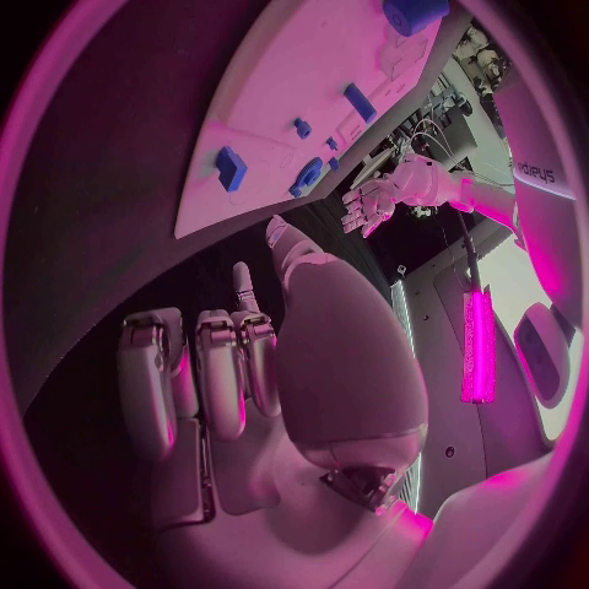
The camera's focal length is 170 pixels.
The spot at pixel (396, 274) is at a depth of 266 cm.
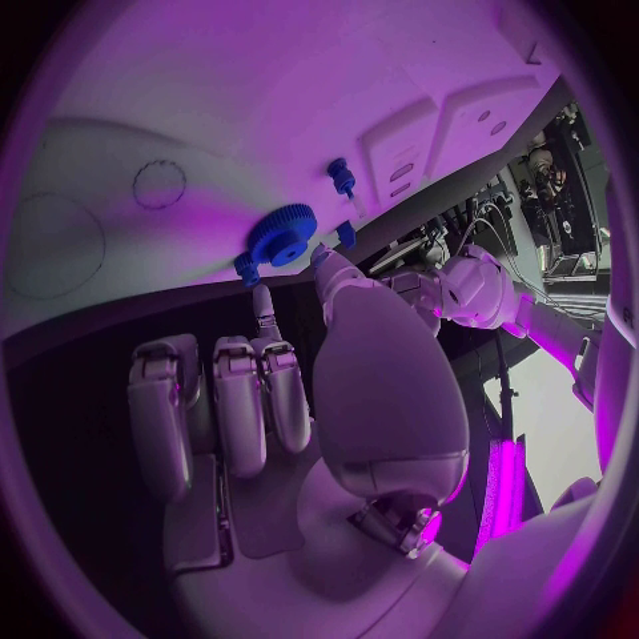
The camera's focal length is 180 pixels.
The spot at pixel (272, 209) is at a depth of 11 cm.
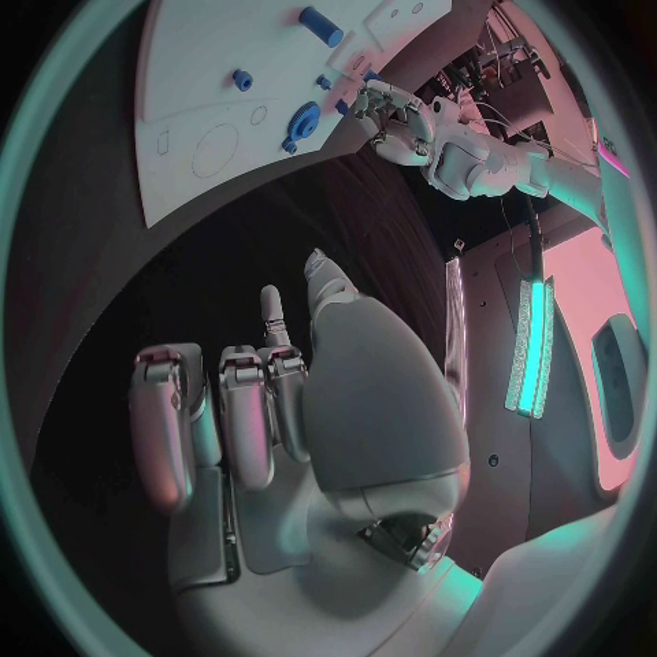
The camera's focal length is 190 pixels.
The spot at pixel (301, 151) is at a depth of 31 cm.
